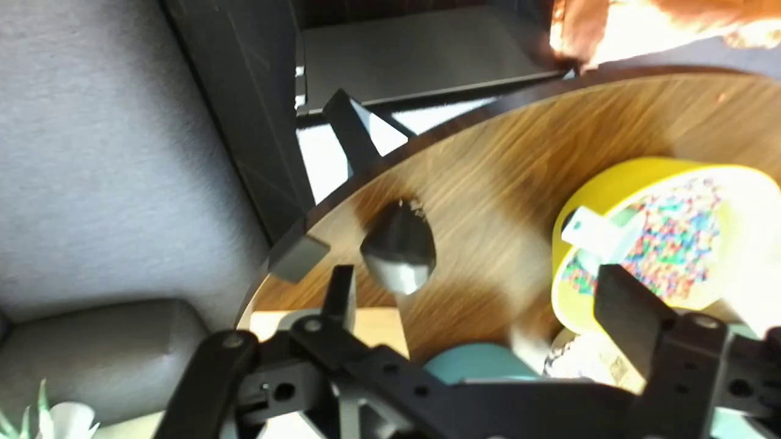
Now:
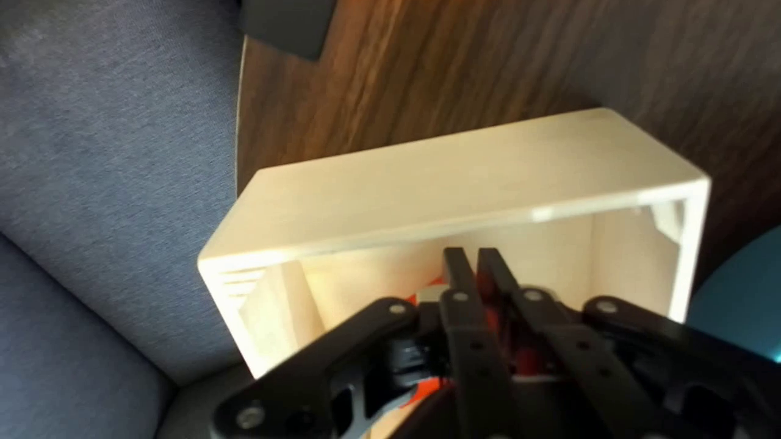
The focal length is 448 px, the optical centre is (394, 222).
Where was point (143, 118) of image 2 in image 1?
[42, 91]
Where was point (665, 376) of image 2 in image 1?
on the gripper
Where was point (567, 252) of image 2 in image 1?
hidden
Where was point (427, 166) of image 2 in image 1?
hidden
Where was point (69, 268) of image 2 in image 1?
out of view
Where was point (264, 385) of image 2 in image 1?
on the gripper
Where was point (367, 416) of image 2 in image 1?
on the gripper
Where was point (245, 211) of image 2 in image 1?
hidden
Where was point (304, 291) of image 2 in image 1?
hidden
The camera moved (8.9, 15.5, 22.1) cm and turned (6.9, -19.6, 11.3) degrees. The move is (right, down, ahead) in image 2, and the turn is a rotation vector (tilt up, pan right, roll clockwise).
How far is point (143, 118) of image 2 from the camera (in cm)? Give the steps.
In image 1: (42, 91)
Lens distortion: small
With the camera's turn undone = (42, 91) rotated by (-6.9, 19.6, -11.3) degrees = (237, 209)
Shift in x = 237 - 143 = 94 px
Pixels from centre = 237 - 394 = -157 px
Depth = (focal length * move right - pixels from centre * move ahead) / shift = (448 * 8.9 - (-157) * 22.1) / 94 = (3987.2 - (-3469.7)) / 94 = 7456.9 / 94 = 79.3 cm
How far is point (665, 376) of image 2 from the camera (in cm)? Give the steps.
In image 1: it moves with the camera, so can't triangulate
Estimated depth ~ 10.6 cm
